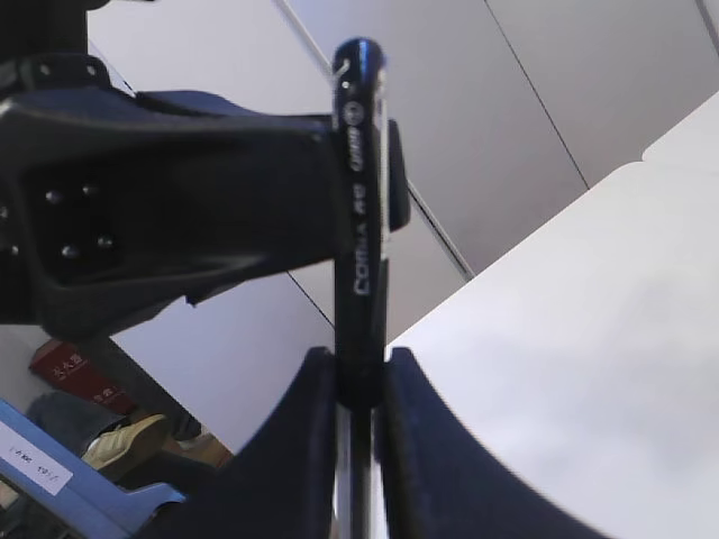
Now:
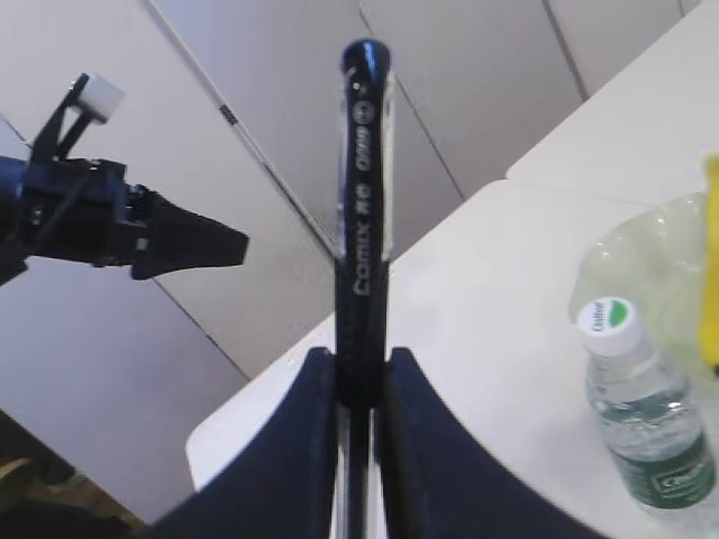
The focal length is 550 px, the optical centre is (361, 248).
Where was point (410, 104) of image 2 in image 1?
[535, 86]
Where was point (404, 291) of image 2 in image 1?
[526, 279]
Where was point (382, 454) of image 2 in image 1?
on the gripper
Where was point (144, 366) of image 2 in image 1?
[266, 339]
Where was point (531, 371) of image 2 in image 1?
[671, 370]
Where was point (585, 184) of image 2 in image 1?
out of view
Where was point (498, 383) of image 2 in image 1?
[631, 381]
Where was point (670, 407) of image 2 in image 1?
out of view
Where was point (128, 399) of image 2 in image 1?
[251, 368]
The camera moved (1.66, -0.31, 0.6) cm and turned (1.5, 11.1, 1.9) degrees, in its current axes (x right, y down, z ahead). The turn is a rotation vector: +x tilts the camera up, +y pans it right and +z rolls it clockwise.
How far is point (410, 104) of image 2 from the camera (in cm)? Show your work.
Match in image 1: (535, 86)
Lens distortion: small
Without the rotation = (535, 86) rotated by (-1.5, -11.1, -1.9) degrees = (418, 104)
Disparity in x = 418 − 410 = 8 px, too small to triangulate
Depth ≈ 145.9 cm
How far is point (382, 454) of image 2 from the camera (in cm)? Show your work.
Match in image 1: it moves with the camera, so can't triangulate
Depth ≈ 10.4 cm
